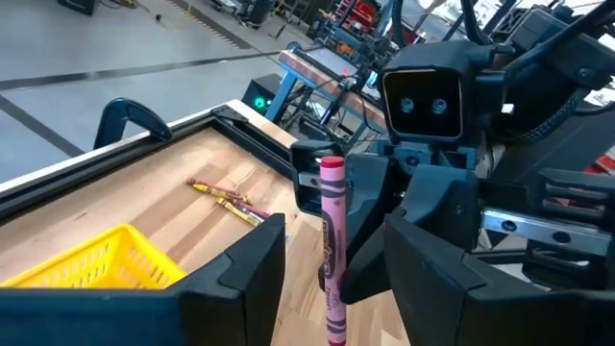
Operator: Which horizontal direction in the frame should the gripper slide to get away from the yellow bin at 116,260?
Robot: right
Operator: In this wrist-camera image, is the yellow bin at 116,260 farther from the camera than the crayon at 332,162 or closer to it?
Robot: farther
Operator: Horizontal direction for moving the crayon at 332,162 to the yellow bin at 116,260? (left/right)
Robot: left
Operator: Based on this camera view, which vertical direction (up or down) moves the gripper toward the yellow bin at 116,260?
Robot: down
